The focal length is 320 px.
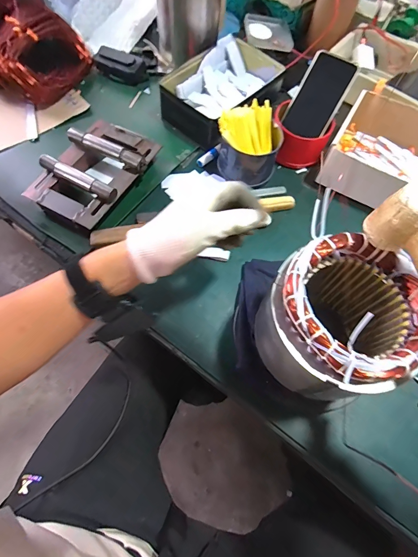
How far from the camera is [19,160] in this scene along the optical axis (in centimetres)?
57.1

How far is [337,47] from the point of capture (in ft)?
2.158

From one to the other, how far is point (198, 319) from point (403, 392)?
29.0 cm

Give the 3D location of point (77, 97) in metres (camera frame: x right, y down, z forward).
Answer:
(-0.267, -0.367, 0.640)

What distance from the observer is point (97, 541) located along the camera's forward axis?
38.0cm

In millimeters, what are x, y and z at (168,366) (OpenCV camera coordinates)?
(-73, 160, 573)

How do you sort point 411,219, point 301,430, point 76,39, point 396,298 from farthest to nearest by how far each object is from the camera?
point 76,39, point 301,430, point 396,298, point 411,219

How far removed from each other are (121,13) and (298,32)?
420 millimetres

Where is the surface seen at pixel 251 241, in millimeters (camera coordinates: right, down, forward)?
(69, -60, 513)

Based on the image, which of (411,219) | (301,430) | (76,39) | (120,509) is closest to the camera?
(411,219)

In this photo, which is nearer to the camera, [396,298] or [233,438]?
[396,298]

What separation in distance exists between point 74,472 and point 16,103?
2.239 feet

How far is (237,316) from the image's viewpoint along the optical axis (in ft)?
1.452

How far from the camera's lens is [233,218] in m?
0.318

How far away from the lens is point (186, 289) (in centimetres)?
46.4

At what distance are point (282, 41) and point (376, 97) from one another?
258 millimetres

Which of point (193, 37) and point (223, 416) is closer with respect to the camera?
point (193, 37)

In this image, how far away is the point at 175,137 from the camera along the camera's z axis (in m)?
0.596

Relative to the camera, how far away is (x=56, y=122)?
0.599 meters

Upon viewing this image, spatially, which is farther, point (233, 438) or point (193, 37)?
point (233, 438)

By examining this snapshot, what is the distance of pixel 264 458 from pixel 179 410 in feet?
1.065

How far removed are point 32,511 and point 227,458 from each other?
74.8 cm

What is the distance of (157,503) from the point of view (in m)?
0.496
